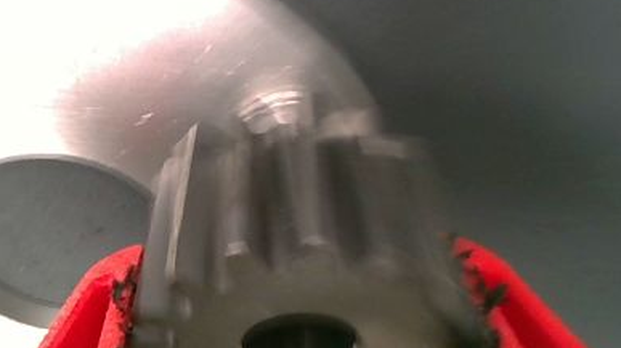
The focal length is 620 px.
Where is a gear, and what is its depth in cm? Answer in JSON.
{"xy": [300, 281], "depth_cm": 7.1}
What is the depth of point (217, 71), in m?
0.105
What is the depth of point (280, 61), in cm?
10.4
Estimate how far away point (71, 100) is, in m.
0.108
